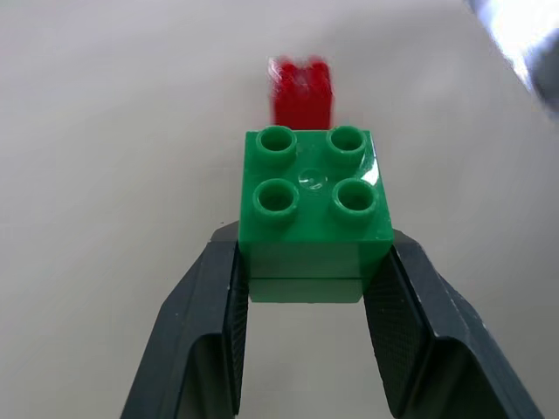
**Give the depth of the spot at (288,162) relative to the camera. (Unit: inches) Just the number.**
3.2

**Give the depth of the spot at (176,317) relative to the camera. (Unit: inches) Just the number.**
2.4

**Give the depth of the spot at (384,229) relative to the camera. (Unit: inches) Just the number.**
2.8

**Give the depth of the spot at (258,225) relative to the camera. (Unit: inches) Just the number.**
2.9

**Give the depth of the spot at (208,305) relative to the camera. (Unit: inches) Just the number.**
2.4

